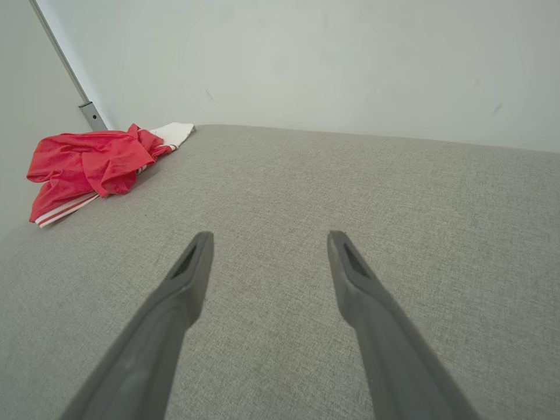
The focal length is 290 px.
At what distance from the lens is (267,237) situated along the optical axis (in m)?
0.25

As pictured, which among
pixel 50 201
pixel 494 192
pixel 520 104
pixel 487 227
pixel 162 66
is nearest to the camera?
pixel 487 227

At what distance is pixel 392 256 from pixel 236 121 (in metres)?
0.56

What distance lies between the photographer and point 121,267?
0.26m

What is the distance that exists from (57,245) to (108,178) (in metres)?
0.10

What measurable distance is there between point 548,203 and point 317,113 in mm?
406

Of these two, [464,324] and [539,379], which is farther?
[464,324]

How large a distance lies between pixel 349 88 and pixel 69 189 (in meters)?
0.45

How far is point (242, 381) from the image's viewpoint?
16.9 cm

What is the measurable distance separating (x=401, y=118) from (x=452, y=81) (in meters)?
0.09

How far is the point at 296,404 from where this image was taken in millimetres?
154

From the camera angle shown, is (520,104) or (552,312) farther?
(520,104)

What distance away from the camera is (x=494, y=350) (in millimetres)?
150

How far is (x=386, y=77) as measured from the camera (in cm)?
45.5

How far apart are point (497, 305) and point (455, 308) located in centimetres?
2.4

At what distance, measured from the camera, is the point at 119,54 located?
0.74m

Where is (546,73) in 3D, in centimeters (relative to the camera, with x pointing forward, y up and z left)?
(35.4, 17.7, -34.4)

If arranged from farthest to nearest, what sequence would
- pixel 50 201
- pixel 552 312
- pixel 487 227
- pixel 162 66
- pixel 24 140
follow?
pixel 24 140 > pixel 162 66 > pixel 50 201 > pixel 487 227 > pixel 552 312

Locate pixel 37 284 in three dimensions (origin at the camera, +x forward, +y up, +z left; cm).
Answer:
(28.3, -7.6, 24.8)

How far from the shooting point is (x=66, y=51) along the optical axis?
2.667ft

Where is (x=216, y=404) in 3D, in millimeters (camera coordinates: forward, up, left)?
(164, -113, 37)

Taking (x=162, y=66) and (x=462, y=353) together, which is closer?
(x=462, y=353)

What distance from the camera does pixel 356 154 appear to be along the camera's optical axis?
1.115 ft
